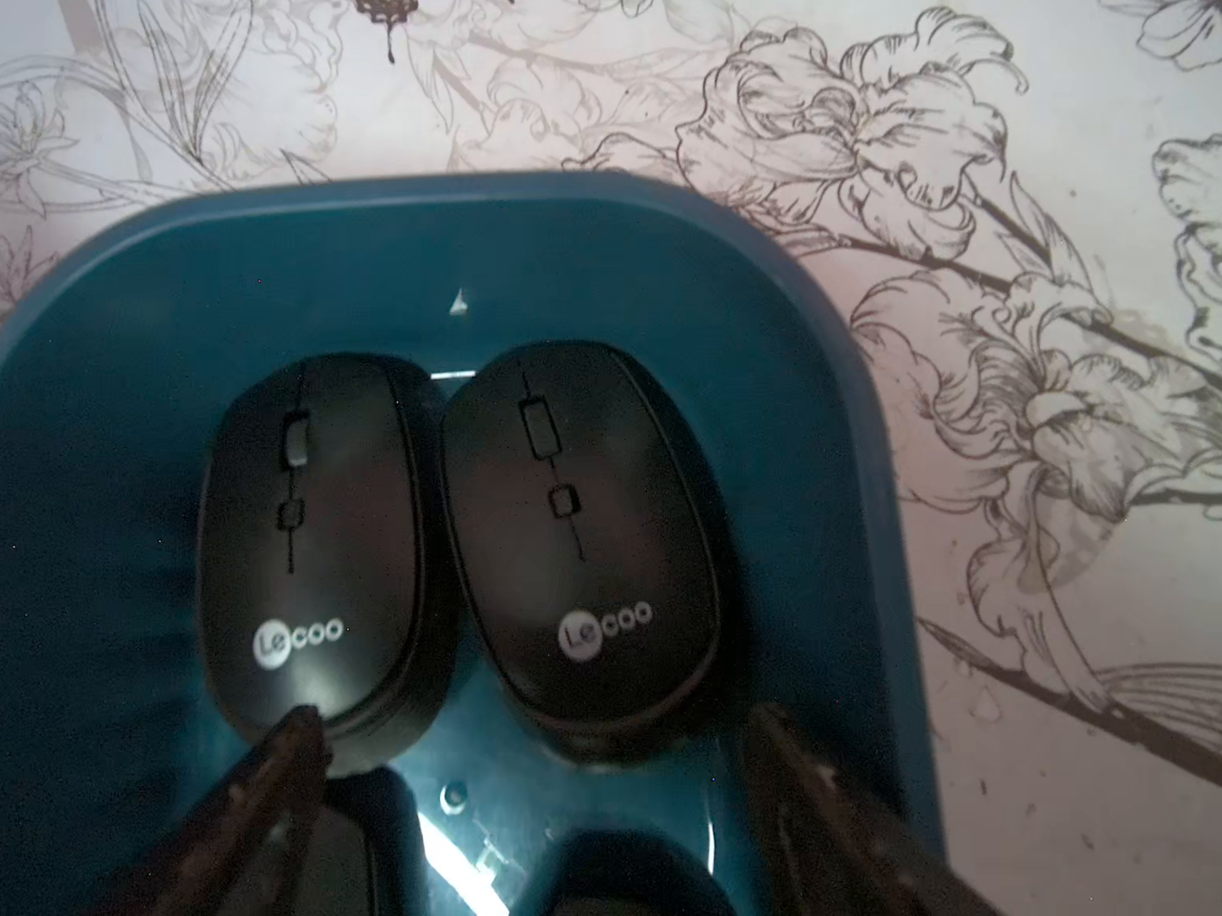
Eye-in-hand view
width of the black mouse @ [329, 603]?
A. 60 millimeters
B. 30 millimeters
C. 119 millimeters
A
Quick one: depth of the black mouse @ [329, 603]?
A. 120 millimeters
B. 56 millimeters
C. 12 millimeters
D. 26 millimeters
A
